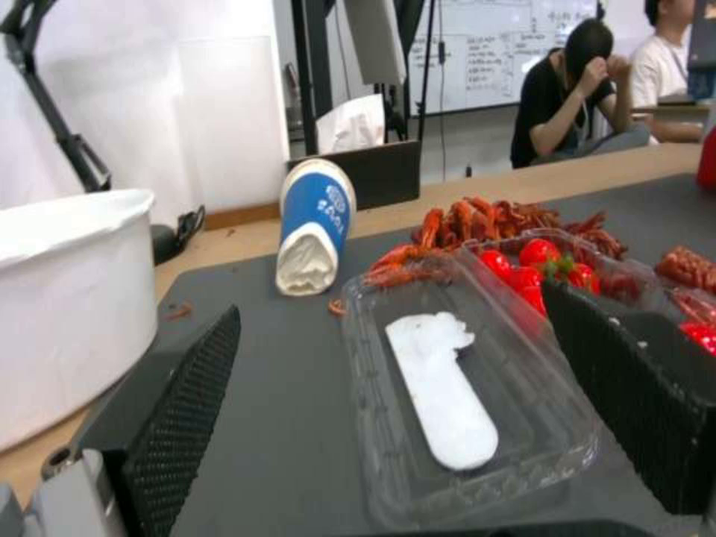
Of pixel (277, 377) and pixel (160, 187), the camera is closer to pixel (277, 377).
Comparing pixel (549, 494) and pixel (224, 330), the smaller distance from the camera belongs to pixel (224, 330).
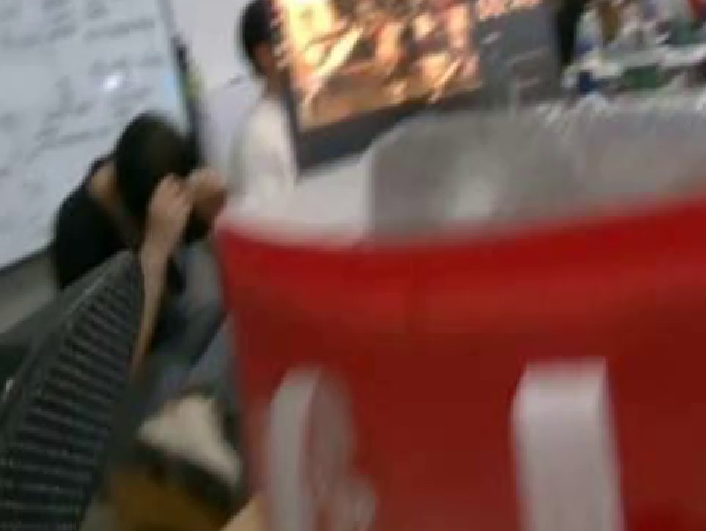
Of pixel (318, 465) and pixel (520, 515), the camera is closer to pixel (520, 515).
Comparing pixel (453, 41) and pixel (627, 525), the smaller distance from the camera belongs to pixel (627, 525).
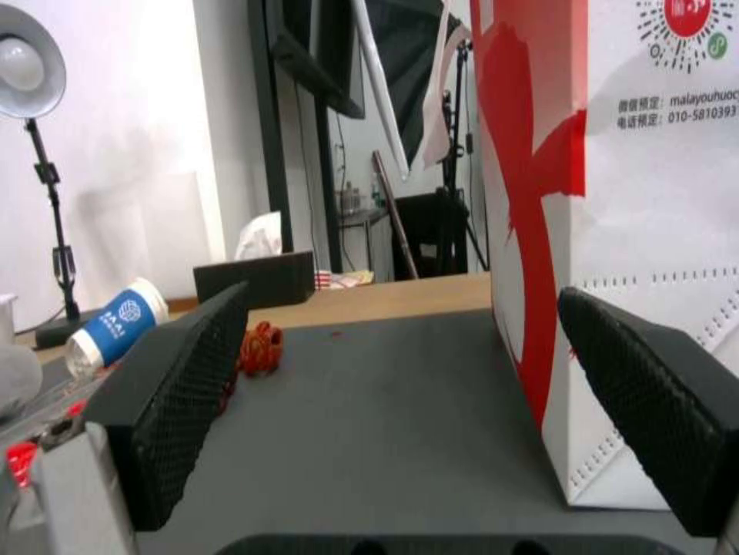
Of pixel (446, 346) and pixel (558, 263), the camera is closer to pixel (558, 263).
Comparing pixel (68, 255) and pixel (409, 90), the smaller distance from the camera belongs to pixel (68, 255).
